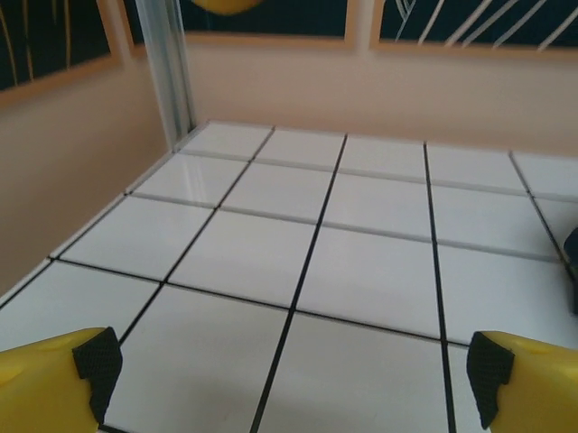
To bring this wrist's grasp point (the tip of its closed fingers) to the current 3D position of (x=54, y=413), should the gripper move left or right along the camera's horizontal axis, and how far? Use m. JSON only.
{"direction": "left", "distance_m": 0.048}

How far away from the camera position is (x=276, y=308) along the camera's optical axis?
0.249 metres

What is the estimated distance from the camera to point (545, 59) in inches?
15.56

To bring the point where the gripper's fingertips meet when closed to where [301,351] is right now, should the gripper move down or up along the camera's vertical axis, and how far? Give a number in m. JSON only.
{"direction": "down", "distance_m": 0.048}

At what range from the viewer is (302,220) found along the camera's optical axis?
1.081 feet

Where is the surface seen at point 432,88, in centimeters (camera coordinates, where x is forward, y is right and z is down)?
(44.0, 17.9, -16.1)

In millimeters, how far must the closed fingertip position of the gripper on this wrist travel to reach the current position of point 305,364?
132

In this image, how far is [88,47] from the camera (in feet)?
1.206

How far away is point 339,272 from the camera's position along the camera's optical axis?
0.276 metres

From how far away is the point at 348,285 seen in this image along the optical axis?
0.870ft

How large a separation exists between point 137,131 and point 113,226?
173mm

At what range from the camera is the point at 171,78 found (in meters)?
0.483

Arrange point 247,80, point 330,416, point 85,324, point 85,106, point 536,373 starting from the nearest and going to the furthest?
point 536,373 < point 330,416 < point 85,324 < point 85,106 < point 247,80

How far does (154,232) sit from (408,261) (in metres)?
0.217

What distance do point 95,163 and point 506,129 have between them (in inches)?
19.17

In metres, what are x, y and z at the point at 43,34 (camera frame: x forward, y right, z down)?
(0.318, -0.219, -0.166)

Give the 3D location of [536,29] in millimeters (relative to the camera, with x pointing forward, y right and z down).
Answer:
(383, 269, -205)

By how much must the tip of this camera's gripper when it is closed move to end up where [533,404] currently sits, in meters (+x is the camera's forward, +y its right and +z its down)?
(-0.023, 0.048, 0.003)

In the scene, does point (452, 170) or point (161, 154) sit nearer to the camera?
point (452, 170)

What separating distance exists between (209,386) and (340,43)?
1.329 ft

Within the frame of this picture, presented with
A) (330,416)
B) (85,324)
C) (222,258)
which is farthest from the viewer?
(222,258)

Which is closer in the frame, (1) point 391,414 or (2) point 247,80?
(1) point 391,414

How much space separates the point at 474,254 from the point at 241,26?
38.4cm

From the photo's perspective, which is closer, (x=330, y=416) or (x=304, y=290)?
(x=330, y=416)

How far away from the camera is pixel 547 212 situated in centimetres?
33.5

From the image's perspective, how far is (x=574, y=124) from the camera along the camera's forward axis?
42.2 cm

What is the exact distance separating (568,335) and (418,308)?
0.307ft
